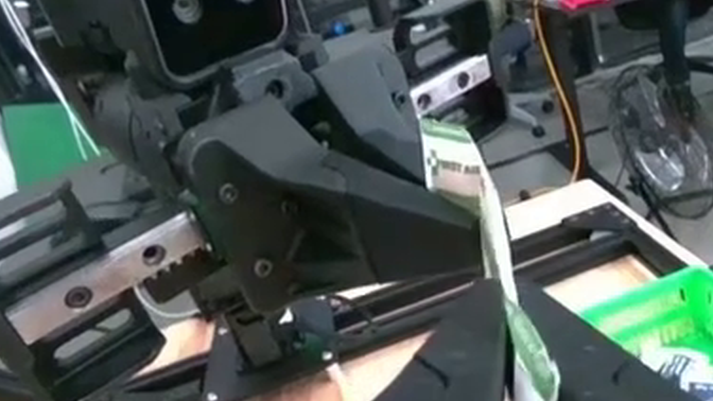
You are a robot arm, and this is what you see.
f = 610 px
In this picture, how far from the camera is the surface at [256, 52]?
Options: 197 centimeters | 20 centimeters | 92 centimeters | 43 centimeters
20 centimeters
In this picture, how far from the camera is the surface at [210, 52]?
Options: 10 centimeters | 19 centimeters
19 centimeters
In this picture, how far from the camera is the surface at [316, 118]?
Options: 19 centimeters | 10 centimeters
19 centimeters
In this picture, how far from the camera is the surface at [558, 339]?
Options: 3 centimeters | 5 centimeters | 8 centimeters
8 centimeters
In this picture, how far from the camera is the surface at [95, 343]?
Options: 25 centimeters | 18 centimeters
18 centimeters
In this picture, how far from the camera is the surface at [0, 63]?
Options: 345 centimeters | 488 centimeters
345 centimeters
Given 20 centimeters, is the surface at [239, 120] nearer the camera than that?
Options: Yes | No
Yes
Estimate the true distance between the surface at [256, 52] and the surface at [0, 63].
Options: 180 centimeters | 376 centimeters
376 centimeters
